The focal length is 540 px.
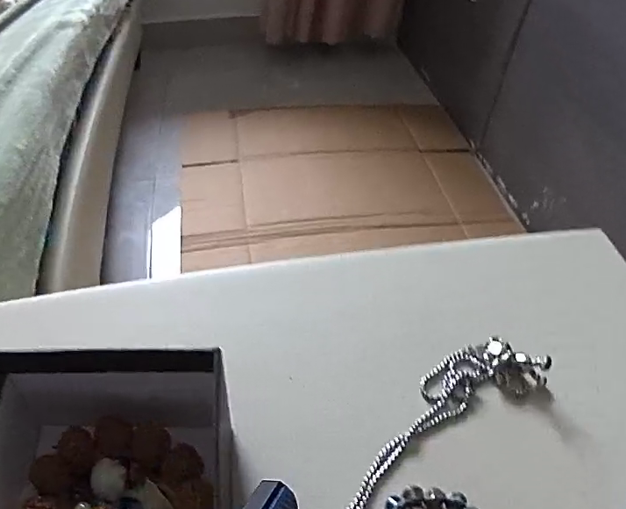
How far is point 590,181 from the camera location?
0.834 meters

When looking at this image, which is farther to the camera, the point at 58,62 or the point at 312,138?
the point at 312,138

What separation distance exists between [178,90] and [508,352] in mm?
1330

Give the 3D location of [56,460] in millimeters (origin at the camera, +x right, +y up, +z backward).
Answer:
(-112, -77, -195)

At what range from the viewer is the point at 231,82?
4.738 feet

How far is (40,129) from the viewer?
19.67 inches

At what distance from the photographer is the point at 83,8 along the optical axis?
2.312 ft

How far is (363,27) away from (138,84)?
691 mm

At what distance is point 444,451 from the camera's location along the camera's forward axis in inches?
9.19

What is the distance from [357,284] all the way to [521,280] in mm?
103

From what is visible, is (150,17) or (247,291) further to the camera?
(150,17)

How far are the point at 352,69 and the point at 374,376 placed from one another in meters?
1.417

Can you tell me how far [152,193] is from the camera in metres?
1.078

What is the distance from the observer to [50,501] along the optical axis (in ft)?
0.591

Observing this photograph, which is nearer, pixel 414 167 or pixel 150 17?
pixel 414 167

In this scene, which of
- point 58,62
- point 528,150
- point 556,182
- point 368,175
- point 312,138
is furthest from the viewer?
point 312,138

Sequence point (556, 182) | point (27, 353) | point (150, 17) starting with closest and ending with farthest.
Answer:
point (27, 353)
point (556, 182)
point (150, 17)

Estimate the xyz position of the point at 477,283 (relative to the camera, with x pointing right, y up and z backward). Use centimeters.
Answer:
(9.8, -1.7, -31.3)

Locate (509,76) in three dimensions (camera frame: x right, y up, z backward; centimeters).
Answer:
(39.7, 39.5, -106.6)

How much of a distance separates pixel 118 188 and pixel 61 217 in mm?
500

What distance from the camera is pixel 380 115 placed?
134.5 centimetres

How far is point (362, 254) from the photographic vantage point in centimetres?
32.6

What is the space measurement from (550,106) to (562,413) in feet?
2.753
